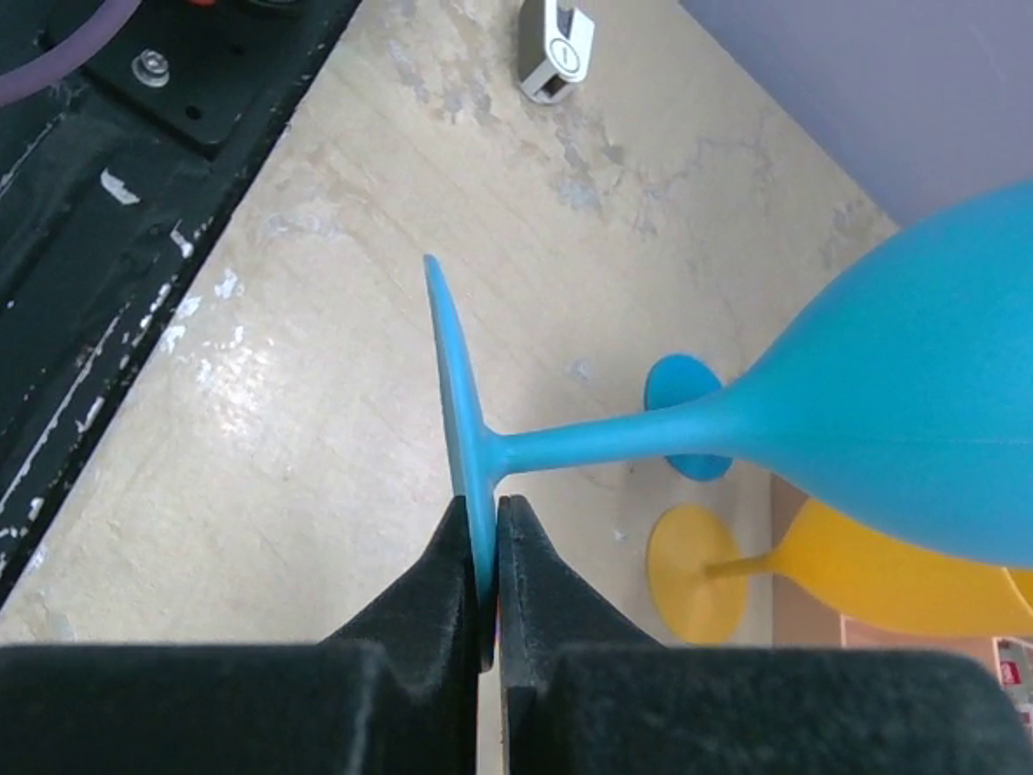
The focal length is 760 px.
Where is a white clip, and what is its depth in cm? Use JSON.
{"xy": [552, 56], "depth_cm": 40.8}
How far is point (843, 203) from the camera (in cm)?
61.7
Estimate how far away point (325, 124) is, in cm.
34.2
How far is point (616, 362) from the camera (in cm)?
41.0
